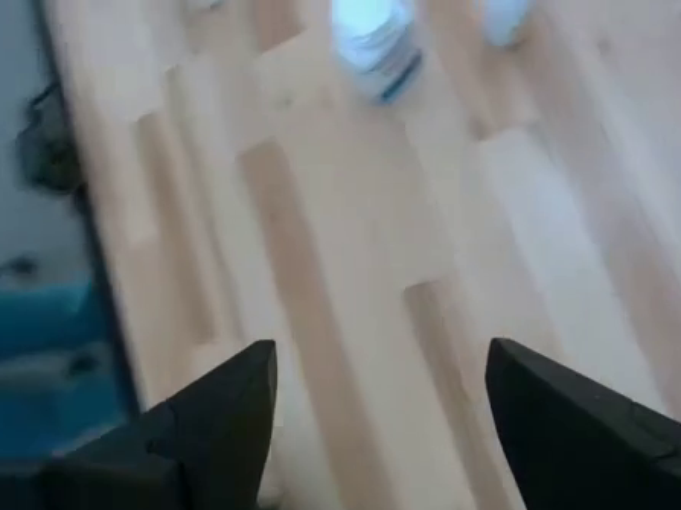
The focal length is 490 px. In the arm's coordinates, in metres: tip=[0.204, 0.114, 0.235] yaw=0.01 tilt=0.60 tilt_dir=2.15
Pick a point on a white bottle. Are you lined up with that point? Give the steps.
White bottle: at (378, 47)
Going straight down, the gripper lands at: (480, 351)
Offset right in the image ≈ -0.048 m
Offset up in the image ≈ 0.189 m
Image right, in the arm's axes = (cos(yaw), sin(yaw)) = (cos(0.01), sin(0.01)) = (1.000, 0.010)
Image up, in the arm's axes = (-sin(yaw), cos(yaw)) = (-0.010, 1.000)
Move = offset right * image right + offset up * image up = -0.048 * (1.000, 0.010) + 0.189 * (-0.010, 1.000) = (-0.050, 0.189) m
Goal = tip + move = (0.204, 0.114) + (-0.050, 0.189) = (0.154, 0.303) m
Length of the move = sqrt((-0.050)^2 + 0.189^2) = 0.196 m
Lined up (within 0.02 m)? 0.196 >= 0.02, so no
